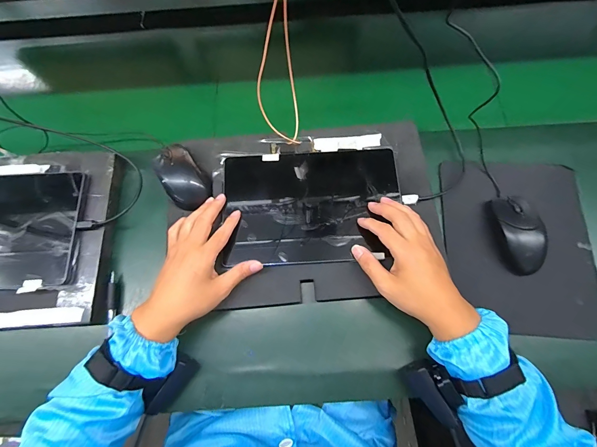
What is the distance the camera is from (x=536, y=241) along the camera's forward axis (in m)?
0.416

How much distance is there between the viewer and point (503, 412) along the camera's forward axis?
31.6cm

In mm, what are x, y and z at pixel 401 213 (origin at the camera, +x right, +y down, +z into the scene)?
(133, -13, 385)

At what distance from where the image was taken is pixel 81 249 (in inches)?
16.42

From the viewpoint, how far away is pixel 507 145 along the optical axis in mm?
536

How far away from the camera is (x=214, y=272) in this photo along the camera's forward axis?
1.250ft

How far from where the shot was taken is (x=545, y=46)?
106.6 cm

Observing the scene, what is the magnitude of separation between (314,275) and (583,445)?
1.108 ft

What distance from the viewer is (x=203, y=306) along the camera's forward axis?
367 mm

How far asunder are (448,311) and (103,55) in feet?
2.754

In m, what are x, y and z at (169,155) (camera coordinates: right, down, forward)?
(-0.185, -0.097, 0.427)

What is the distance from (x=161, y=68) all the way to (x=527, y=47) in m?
1.247

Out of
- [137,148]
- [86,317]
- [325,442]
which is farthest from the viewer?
[137,148]

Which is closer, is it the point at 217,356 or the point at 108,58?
the point at 217,356

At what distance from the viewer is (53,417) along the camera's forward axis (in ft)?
1.053

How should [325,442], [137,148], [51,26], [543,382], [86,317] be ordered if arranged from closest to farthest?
[543,382]
[86,317]
[325,442]
[137,148]
[51,26]

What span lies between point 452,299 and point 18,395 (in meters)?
0.559

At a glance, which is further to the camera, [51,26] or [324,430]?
[51,26]

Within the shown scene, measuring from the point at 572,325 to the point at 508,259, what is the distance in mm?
110

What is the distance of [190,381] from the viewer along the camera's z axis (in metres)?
0.389

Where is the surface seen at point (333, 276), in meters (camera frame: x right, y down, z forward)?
(0.048, 0.074, 0.412)

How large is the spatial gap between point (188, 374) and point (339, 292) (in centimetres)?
22.7
